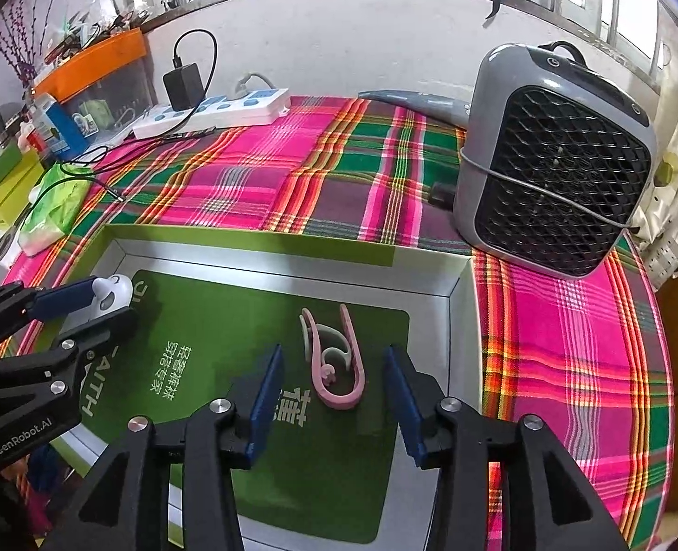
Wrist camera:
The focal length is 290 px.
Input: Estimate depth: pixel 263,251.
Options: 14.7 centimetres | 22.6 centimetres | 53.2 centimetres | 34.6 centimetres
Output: 14.7 centimetres
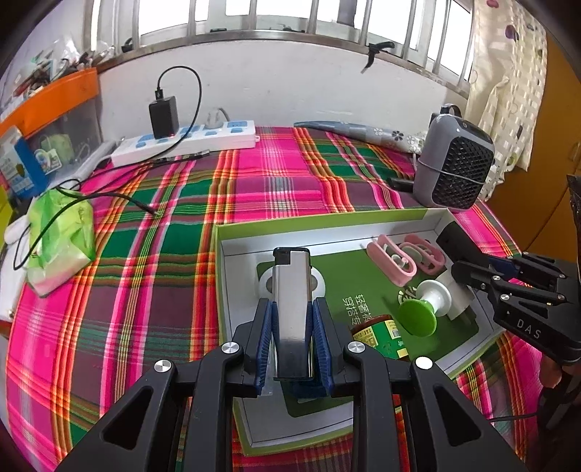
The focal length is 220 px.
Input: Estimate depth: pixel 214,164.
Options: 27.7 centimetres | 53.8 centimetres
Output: 27.7 centimetres
